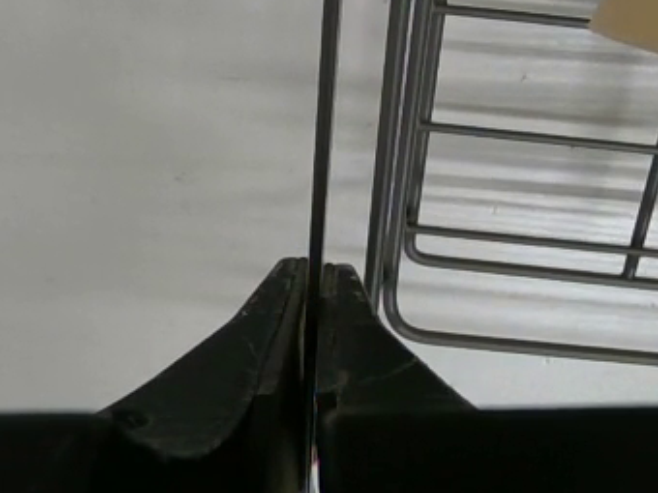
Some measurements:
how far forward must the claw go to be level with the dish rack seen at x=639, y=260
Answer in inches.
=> Roughly 2 inches
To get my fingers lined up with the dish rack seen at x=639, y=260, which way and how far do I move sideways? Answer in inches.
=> 4 inches to the right
